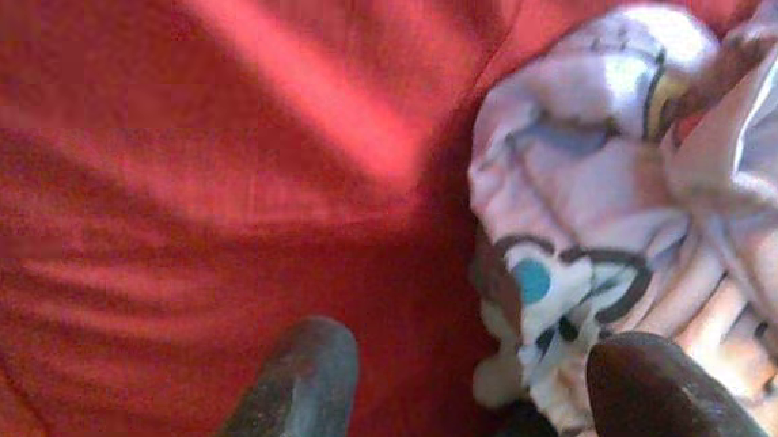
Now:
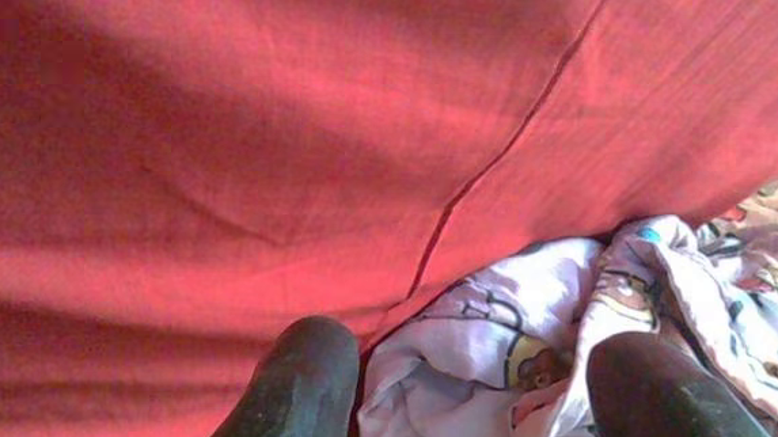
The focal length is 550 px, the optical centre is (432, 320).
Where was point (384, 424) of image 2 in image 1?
[501, 180]
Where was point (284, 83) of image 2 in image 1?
out of view
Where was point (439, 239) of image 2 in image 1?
out of view
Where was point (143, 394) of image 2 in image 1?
out of view
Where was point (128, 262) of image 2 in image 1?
out of view
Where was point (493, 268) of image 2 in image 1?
[621, 9]
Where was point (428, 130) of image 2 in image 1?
out of view
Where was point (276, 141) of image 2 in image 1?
out of view
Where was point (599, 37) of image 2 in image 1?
out of view
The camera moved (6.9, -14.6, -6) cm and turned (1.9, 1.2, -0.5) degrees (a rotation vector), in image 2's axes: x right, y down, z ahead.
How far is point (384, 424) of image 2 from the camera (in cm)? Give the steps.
In image 1: (501, 180)
Lens distortion: small
Corrected for the turn = (501, 180) rotated by (-1.9, -1.2, 0.5) degrees = (490, 200)
Disparity in y = 200 - 424 = -224 px
Pixels from centre = 200 - 320 = -120 px
Depth = (focal length * move down - pixels from centre * move ahead) / disparity = (550 * (-14.6) - (-120) * (-6)) / (-224) = (-8030 - 720) / (-224) = -8750 / (-224) = 39.1 cm
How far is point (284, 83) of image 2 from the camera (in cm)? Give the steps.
In image 1: out of view, so can't triangulate
Estimated depth ≈ 12.5 cm
